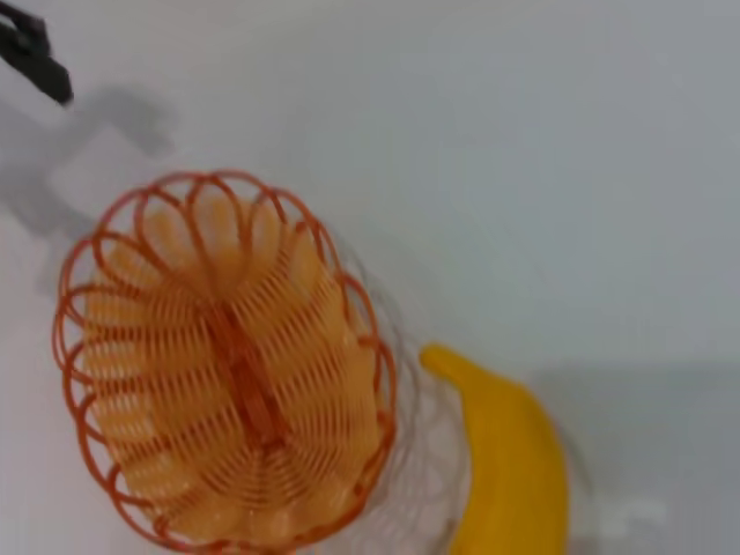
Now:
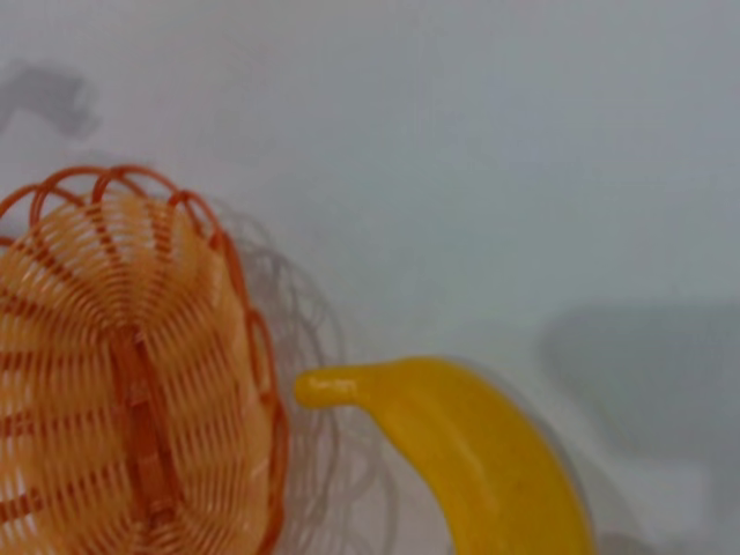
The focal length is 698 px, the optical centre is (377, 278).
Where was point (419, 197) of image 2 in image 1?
[450, 229]
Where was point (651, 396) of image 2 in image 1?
[625, 416]
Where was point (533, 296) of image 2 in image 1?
[537, 324]
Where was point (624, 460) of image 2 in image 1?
[597, 465]
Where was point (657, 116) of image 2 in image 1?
[657, 187]
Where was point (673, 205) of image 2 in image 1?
[661, 263]
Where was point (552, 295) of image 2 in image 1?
[553, 324]
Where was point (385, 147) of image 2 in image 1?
[426, 183]
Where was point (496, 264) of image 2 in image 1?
[509, 293]
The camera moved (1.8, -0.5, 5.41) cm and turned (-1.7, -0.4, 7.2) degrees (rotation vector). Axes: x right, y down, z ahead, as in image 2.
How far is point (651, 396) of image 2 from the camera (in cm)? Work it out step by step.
In image 1: (625, 416)
Lens distortion: small
With the camera's turn undone = (625, 416) rotated by (1.7, 0.4, -7.2) degrees = (643, 363)
Parallax in y = 363 − 396 = -33 px
Pixels from centre = 363 − 278 = 85 px
Depth = (focal length × move down − pixels from centre × move ahead) ÷ parallax = (698 × (-0.5) − 85 × 5.41) ÷ (-33) = (-349 − 459.85) ÷ (-33) = -808.85 ÷ (-33) = 24.5 cm
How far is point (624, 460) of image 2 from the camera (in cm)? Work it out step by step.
In image 1: (597, 465)
Lens distortion: small
With the camera's turn undone = (597, 465) rotated by (1.7, 0.4, -7.2) degrees = (621, 414)
Parallax in y = 414 − 460 = -46 px
Pixels from centre = 414 − 278 = 136 px
Depth = (focal length × move down − pixels from centre × move ahead) ÷ parallax = (698 × (-0.5) − 136 × 5.41) ÷ (-46) = (-349 − 735.76) ÷ (-46) = -1084.76 ÷ (-46) = 23.6 cm
